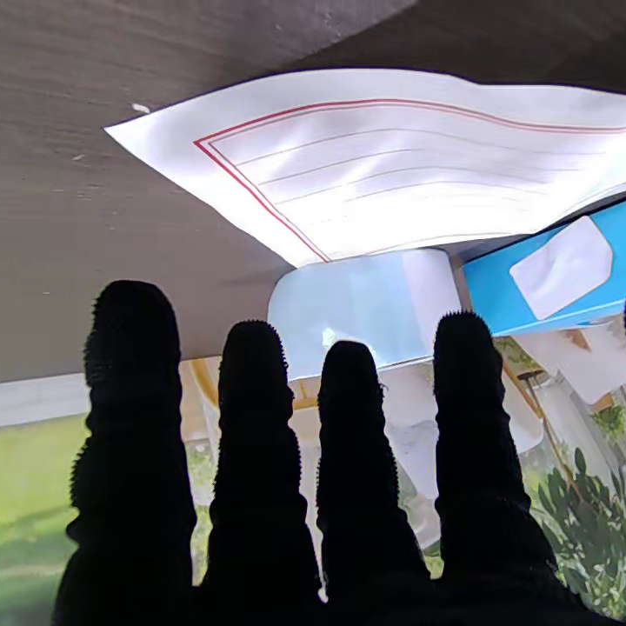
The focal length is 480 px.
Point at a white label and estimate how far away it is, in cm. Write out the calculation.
Position in the image: (562, 269)
Edge pixels: (548, 241), (582, 297)
Apparent span = √((582 − 548)² + (297 − 241)²) = 66 px
True span ≈ 4.1 cm
Depth = focal length × true span ÷ apparent span = 480 × 4.1 ÷ 66 = 29.8 cm
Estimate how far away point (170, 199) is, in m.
0.158
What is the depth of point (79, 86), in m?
0.101
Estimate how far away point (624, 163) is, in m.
0.212
